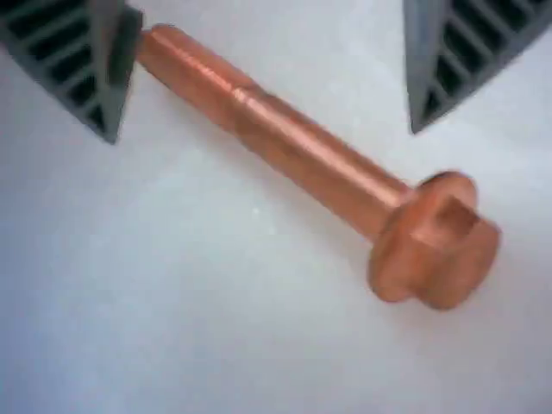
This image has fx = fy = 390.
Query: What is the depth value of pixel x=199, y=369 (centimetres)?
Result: Roughly 18.4 cm.
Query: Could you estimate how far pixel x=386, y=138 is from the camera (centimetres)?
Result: Roughly 14.7 cm.
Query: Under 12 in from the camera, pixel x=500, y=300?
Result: Yep.
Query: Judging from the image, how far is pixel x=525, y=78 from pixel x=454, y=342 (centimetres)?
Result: Roughly 12.2 cm.
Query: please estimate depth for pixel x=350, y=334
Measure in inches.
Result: Roughly 7.2 in.
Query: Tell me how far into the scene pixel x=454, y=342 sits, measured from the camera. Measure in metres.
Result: Roughly 0.190 m.
